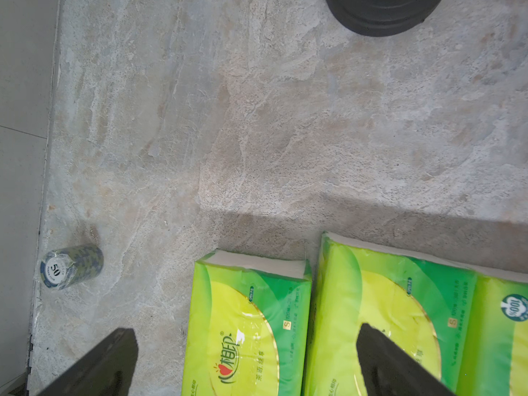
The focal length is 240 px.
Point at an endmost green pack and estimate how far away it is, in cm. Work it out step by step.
Pixel: (251, 293)
Edges: (188, 326), (305, 338)
Apparent span = √((305 - 188)² + (338 - 326)²) = 118 px
Real span ≈ 9.1 cm
Depth = focal length · real span / apparent span = 240 · 9.1 / 118 = 18.5 cm
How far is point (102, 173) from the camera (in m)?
0.285
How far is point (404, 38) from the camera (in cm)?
22.6
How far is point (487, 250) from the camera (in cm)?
21.1
